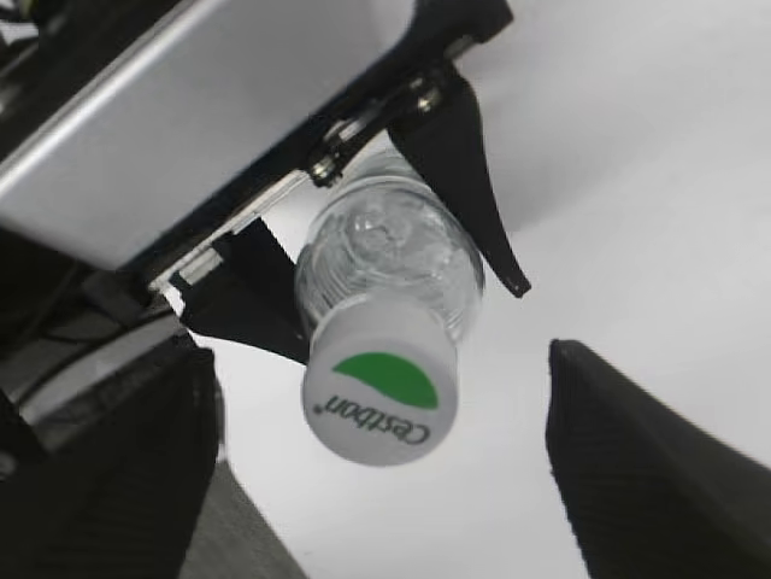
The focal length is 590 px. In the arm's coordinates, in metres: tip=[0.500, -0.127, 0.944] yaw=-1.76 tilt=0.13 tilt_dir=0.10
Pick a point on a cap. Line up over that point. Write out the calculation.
Cap: at (380, 396)
Where the gripper would land: (382, 391)
Error right in the picture ≈ -0.001 m
Error up in the picture ≈ 0.005 m
Picture right, in the arm's axes = (cos(yaw), sin(yaw)) = (cos(-1.76), sin(-1.76)) = (-0.188, -0.982)
Picture up, in the arm's axes = (-sin(yaw), cos(yaw)) = (0.982, -0.188)
Move = error right · picture right + error up · picture up = -0.001 · (-0.188, -0.982) + 0.005 · (0.982, -0.188) = (0.005, 0.000) m
New position = tip + move = (0.500, -0.127) + (0.005, 0.000) = (0.505, -0.127) m
Distance to move = √(0.005² + 0.000²) = 0.005 m
Lined up before moving (within 0.02 m)? 0.005 < 0.02, so yes
